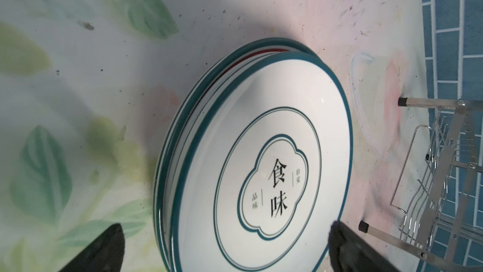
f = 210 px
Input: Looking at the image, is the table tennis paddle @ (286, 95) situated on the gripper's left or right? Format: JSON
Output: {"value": null}
